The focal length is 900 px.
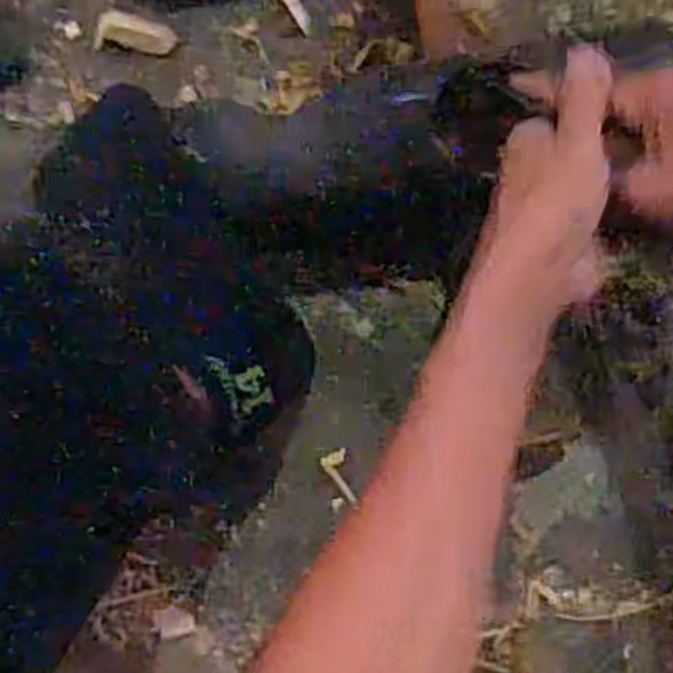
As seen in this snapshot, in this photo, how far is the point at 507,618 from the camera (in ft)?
2.02

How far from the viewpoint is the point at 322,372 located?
0.59m

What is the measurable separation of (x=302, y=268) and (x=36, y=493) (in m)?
0.21

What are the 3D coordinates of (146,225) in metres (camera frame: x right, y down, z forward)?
(-0.118, -0.068, 0.561)

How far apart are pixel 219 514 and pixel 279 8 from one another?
12.48 inches

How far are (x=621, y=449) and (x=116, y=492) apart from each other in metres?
0.33

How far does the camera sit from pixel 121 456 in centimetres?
54.2

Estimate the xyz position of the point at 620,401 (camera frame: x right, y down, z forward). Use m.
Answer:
(0.193, 0.044, 0.604)

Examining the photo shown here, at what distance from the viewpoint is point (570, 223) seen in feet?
1.26

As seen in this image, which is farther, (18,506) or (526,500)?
(526,500)

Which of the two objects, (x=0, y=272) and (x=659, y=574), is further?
(x=659, y=574)

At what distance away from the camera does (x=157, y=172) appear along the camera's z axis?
560mm

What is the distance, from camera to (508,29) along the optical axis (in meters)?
0.53

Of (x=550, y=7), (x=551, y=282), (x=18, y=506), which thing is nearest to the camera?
(x=551, y=282)

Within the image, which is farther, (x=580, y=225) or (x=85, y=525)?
(x=85, y=525)

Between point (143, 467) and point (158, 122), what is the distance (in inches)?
8.35

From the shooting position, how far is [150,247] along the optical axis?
22.06 inches

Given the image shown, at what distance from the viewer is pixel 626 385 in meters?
0.60

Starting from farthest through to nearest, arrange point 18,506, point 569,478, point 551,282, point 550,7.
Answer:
point 569,478 > point 550,7 > point 18,506 > point 551,282

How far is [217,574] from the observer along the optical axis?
566 millimetres

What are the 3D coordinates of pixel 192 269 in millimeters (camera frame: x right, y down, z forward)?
(-90, -42, 568)

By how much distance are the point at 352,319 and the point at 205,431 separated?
0.12 meters

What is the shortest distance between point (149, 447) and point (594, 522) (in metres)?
0.30
